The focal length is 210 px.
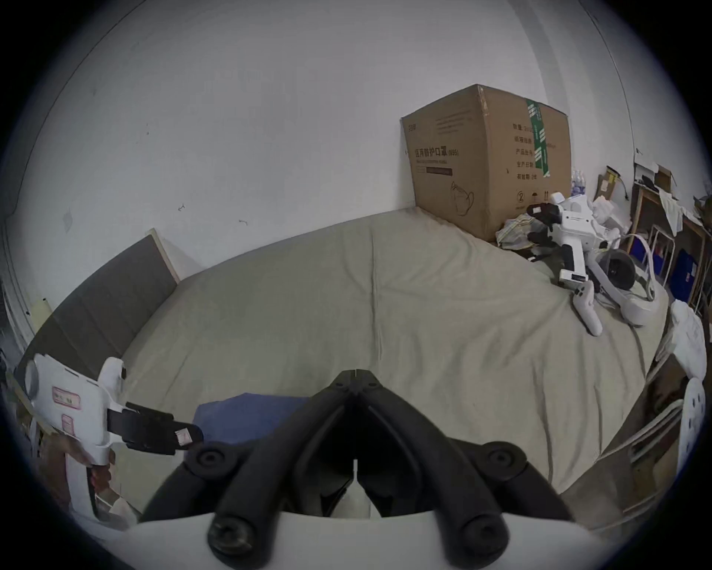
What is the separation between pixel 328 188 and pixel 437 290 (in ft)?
2.582

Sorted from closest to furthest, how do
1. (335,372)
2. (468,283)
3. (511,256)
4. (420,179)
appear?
(335,372) < (468,283) < (511,256) < (420,179)

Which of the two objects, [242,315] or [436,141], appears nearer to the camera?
[242,315]

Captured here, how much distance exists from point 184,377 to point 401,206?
3.823 feet

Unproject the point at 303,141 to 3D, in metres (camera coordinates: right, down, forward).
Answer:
(-0.247, -0.677, 0.828)

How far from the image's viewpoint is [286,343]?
1.295ft

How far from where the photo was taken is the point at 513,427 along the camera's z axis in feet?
0.564

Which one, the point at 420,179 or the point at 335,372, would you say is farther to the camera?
the point at 420,179

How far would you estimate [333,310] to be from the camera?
453 millimetres

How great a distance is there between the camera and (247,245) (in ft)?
3.374

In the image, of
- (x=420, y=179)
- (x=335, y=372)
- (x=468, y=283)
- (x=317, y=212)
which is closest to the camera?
(x=335, y=372)

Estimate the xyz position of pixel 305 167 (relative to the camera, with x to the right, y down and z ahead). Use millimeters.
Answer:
(-243, -567, 896)

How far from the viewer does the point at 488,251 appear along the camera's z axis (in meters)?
0.522

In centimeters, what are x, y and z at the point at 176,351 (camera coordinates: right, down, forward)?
(-50.6, 18.6, 43.2)

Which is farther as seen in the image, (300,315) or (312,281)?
(312,281)

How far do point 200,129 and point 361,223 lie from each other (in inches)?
38.77

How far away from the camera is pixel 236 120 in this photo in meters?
0.692

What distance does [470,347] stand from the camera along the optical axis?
0.974 feet

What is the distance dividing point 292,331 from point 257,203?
80.8 centimetres

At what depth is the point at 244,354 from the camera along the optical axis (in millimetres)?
386

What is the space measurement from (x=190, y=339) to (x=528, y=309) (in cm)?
82.7

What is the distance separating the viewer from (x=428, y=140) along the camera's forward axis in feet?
2.327

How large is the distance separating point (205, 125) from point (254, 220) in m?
0.591
